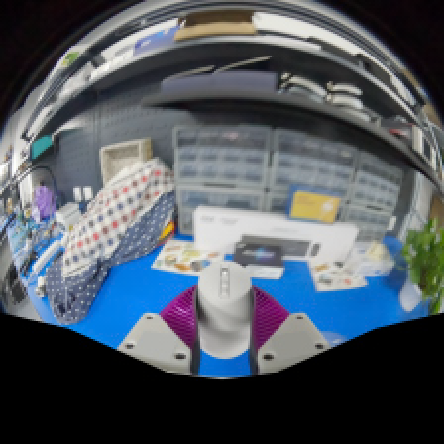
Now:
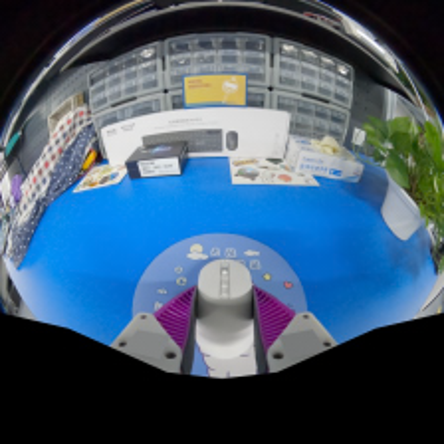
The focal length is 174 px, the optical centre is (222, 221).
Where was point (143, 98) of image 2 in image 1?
[243, 190]
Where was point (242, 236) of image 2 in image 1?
[331, 332]
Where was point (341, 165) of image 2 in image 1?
[382, 266]
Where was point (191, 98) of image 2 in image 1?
[296, 211]
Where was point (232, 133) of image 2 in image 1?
[317, 244]
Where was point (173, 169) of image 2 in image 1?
[274, 275]
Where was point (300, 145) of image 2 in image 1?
[360, 256]
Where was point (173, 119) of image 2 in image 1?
[275, 227]
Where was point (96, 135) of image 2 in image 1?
[176, 207]
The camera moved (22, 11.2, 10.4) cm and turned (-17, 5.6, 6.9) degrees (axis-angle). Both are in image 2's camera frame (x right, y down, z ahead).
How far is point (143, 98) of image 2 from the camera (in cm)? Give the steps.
Match in image 1: (243, 190)
Lens distortion: too large to triangulate
Estimated depth ≈ 36.3 cm
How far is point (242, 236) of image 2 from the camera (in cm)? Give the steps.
Match in image 1: (331, 332)
Lens distortion: too large to triangulate
Estimated depth ≈ 25.7 cm
